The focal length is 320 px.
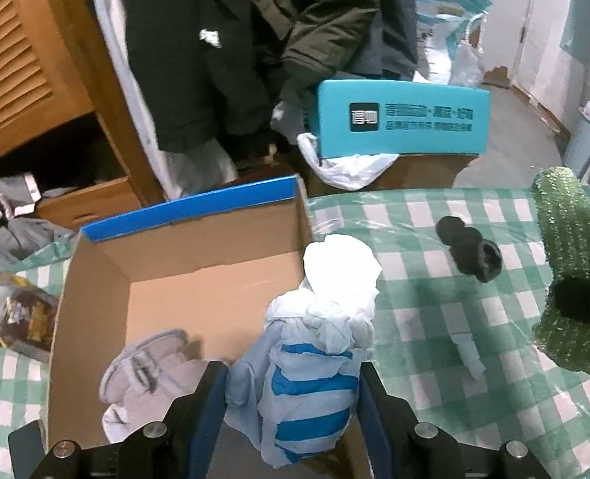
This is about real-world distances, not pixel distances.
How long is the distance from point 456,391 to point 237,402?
10.05 inches

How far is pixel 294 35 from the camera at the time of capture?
1.528 ft

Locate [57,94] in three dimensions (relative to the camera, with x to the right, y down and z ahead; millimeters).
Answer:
(-486, -328, 482)

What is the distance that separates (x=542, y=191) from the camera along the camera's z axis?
0.433 feet

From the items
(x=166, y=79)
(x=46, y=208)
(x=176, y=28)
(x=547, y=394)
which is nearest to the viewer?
(x=547, y=394)

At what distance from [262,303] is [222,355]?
0.069 m

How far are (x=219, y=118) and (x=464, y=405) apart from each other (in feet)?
1.891

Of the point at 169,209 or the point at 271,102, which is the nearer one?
the point at 169,209

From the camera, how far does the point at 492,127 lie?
3.924ft

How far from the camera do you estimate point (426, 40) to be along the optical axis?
0.470 m

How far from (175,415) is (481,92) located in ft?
2.169

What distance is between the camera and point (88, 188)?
0.715 m

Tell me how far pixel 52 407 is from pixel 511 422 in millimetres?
423

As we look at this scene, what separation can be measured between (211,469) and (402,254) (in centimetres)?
29.3

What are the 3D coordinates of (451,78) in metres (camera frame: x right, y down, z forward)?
(0.297, -0.321, 0.507)

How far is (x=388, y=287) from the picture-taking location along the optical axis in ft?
1.063

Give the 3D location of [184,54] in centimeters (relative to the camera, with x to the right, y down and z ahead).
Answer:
(-17.5, -31.0, 43.8)

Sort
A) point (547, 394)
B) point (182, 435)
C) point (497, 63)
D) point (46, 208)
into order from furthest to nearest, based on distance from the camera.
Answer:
point (497, 63), point (46, 208), point (547, 394), point (182, 435)

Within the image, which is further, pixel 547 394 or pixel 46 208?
pixel 46 208

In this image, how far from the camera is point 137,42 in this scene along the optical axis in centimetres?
40.8

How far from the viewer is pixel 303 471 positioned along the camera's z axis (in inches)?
6.83

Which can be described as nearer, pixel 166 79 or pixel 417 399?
pixel 417 399

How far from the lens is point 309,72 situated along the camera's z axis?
0.447 metres
